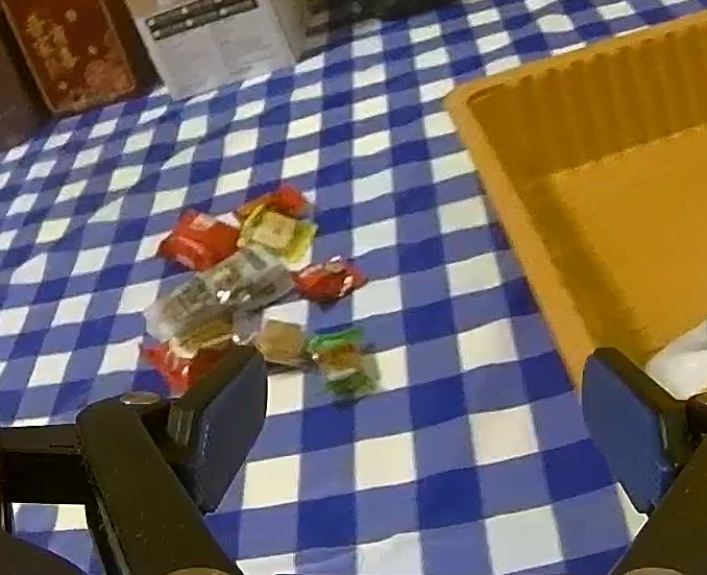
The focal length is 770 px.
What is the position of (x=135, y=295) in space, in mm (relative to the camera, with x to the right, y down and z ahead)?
(-147, 8, 514)

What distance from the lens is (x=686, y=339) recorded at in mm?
320

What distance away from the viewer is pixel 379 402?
0.378 meters

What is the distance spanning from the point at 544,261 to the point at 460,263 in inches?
4.70

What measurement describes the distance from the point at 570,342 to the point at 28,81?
2.267 feet

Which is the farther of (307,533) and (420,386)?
(420,386)

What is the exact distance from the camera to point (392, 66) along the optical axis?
0.645 meters

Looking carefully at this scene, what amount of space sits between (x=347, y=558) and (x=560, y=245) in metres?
0.202

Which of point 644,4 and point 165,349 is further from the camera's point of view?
point 644,4

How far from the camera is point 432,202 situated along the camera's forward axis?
19.16 inches

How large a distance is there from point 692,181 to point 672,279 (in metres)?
0.082

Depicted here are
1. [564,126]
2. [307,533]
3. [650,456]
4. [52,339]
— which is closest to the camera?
[650,456]

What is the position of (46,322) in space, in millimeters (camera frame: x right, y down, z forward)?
(-214, 29, 517)

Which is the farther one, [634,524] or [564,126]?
[564,126]

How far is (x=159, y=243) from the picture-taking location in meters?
0.553

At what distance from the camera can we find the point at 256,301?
0.454 m

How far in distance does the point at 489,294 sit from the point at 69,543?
0.253 meters

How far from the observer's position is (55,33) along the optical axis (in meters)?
0.719

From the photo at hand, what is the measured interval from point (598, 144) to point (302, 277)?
196 mm

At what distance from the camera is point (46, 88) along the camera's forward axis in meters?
0.759

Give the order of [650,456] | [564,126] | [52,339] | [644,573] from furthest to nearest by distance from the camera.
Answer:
[52,339]
[564,126]
[650,456]
[644,573]

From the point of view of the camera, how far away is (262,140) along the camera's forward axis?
0.619 meters

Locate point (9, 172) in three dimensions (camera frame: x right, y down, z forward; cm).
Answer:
(-34.6, -10.5, 72.5)
